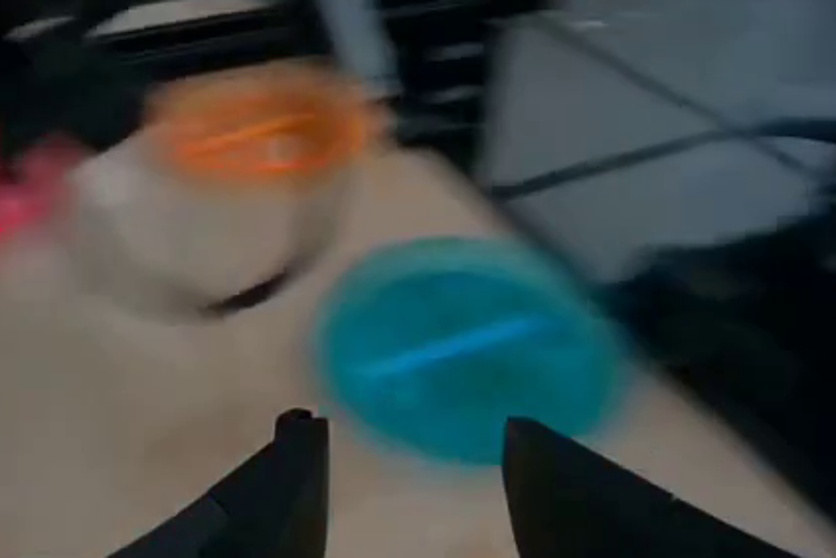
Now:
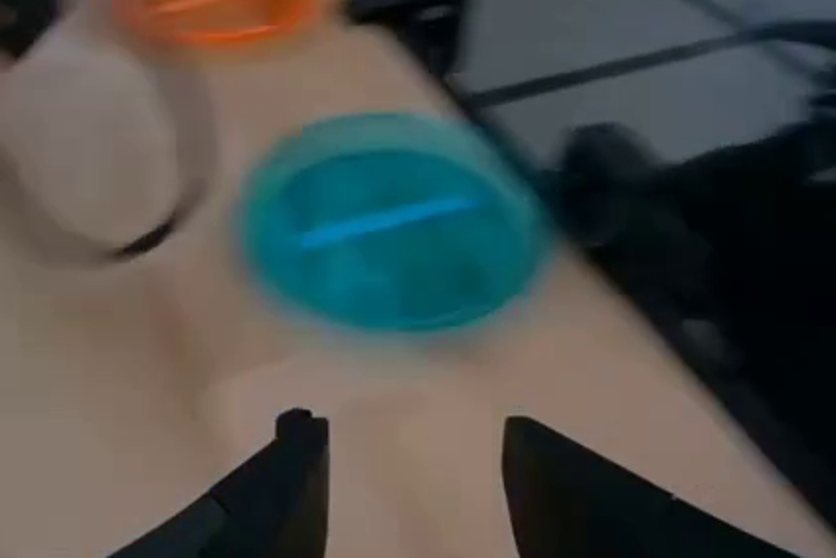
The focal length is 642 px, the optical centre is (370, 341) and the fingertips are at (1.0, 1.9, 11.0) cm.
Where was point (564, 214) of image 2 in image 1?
[640, 332]
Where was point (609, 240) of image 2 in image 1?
[694, 357]
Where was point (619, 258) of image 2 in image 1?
[703, 374]
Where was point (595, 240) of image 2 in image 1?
[678, 357]
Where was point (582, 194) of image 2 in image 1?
[657, 315]
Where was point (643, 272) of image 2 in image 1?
[728, 387]
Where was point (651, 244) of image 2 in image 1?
[738, 360]
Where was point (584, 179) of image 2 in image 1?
[660, 298]
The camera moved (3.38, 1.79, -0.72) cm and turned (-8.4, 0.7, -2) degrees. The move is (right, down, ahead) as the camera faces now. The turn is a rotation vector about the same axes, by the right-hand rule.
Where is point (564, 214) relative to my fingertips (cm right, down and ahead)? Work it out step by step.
Same point in image 1: (640, 332)
Lens distortion: small
Without the rotation = (640, 332) rotated by (8.4, -0.7, 2) degrees = (636, 247)
Parallax in x = 636 - 564 = 72 px
Pixels from centre = 636 - 370 = 266 px
Depth = (focal length * move right - pixels from centre * move ahead) / parallax = (642 * 3.38 - 266 * (-0.72)) / 72 = (2169.96 - (-191.52)) / 72 = 2361.48 / 72 = 32.8 cm
Right of the camera = (x - centre x) * depth / focal length = (564 - 370) * 32.8 / 642 = 9.9 cm
Down from the camera = (y - centre y) * depth / focal length = (214 - 341) * 32.8 / 642 = -6.5 cm
From the fingertips = (right, down, depth) - fingertips = (9.9, -6.5, 32.8) - (1.0, 1.9, 11.0) = (8.9, -8.4, 21.8) cm
Would the fingertips close on that exact spot? no
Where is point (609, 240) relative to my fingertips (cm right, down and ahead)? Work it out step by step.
Same point in image 1: (694, 357)
Lens distortion: small
Without the rotation = (694, 357) rotated by (8.4, -0.7, 2) degrees = (687, 274)
Parallax in x = 687 - 609 = 78 px
Pixels from centre = 687 - 370 = 317 px
Depth = (focal length * move right - pixels from centre * move ahead) / parallax = (642 * 3.38 - 317 * (-0.72)) / 78 = (2169.96 - (-228.24)) / 78 = 2398.2 / 78 = 30.7 cm
Right of the camera = (x - centre x) * depth / focal length = (609 - 370) * 30.7 / 642 = 11.4 cm
Down from the camera = (y - centre y) * depth / focal length = (240 - 341) * 30.7 / 642 = -4.8 cm
From the fingertips = (right, down, depth) - fingertips = (11.4, -4.8, 30.7) - (1.0, 1.9, 11.0) = (10.4, -6.7, 19.7) cm
Would the fingertips close on that exact spot? no
